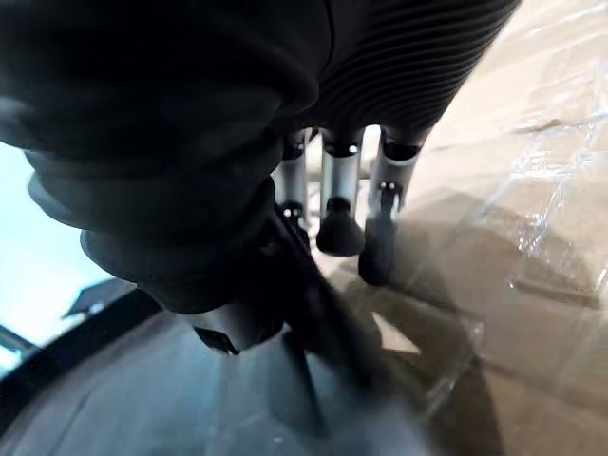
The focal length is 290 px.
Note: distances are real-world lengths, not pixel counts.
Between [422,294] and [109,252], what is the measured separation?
118mm

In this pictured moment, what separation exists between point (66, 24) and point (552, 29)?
10.30 inches

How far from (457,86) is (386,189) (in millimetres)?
47

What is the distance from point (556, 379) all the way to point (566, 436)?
0.015 m

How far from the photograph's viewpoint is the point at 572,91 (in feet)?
0.468

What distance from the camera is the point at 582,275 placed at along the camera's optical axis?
0.307ft

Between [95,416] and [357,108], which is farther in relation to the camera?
[95,416]

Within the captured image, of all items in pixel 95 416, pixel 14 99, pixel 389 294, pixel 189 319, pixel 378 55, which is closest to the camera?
pixel 14 99

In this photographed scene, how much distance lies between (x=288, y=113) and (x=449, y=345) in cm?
9.6

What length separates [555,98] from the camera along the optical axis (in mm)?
148

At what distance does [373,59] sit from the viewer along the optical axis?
65mm

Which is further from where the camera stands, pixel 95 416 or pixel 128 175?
pixel 95 416

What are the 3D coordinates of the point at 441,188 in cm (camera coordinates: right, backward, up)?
(8.4, -16.8, 2.9)

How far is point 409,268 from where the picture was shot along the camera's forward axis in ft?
0.468

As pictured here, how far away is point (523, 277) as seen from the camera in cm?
10.8

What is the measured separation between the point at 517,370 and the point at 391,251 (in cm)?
5.9

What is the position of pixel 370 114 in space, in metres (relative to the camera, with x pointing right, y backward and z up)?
(0.022, -0.085, 0.037)

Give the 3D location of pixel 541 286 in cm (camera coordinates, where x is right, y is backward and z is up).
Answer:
(8.6, -10.1, -1.7)

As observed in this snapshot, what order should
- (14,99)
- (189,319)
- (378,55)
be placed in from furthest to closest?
(189,319) → (378,55) → (14,99)

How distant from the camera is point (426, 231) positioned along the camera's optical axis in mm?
155

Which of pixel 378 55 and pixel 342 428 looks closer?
pixel 378 55

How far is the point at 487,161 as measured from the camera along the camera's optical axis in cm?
15.5

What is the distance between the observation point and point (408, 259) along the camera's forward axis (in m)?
0.147
